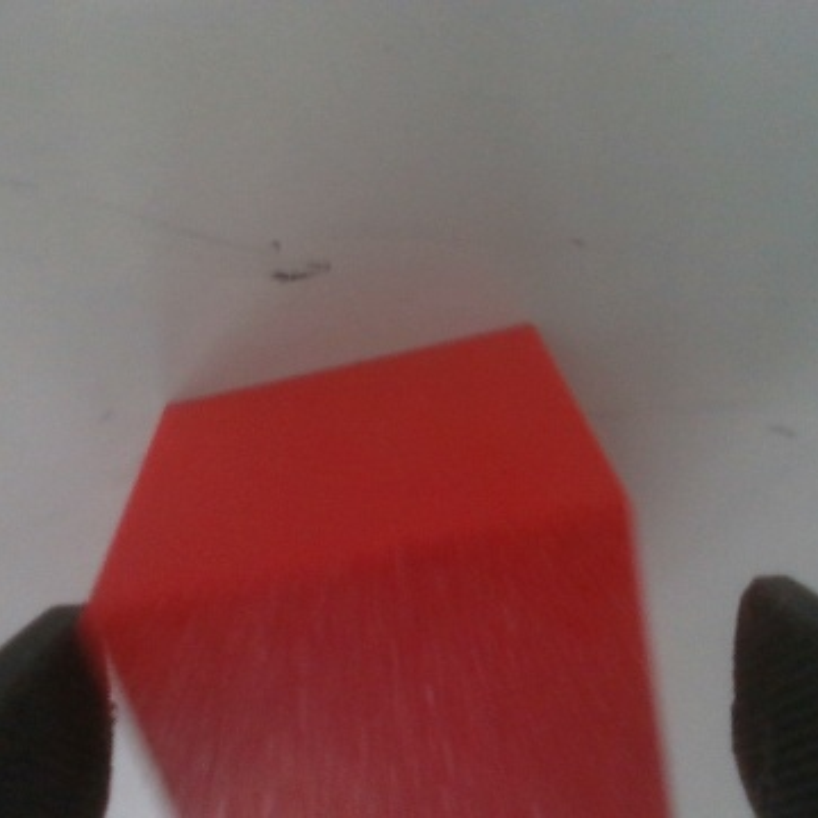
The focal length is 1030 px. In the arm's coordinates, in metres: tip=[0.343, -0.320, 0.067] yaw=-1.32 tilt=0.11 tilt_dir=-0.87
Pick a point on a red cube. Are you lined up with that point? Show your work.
Red cube: pixel (398, 571)
Going straight down, the gripper lands at: (441, 661)
Error right in the picture ~ -0.006 m
Error up in the picture ~ 0.021 m
Picture right, in the arm's axes = (cos(yaw), sin(yaw)) = (cos(-1.32), sin(-1.32)) = (0.248, -0.969)
Picture up, in the arm's axes = (-sin(yaw), cos(yaw)) = (0.969, 0.248)
Move = error right * picture right + error up * picture up = -0.006 * (0.248, -0.969) + 0.021 * (0.969, 0.248) = (0.019, 0.011) m
Target = tip + move = (0.343, -0.320) + (0.019, 0.011) = (0.362, -0.309) m
Length of the move = sqrt(0.019**2 + 0.011**2) = 0.022 m
Lined up (within 0.02 m)? 0.022 >= 0.02, so no
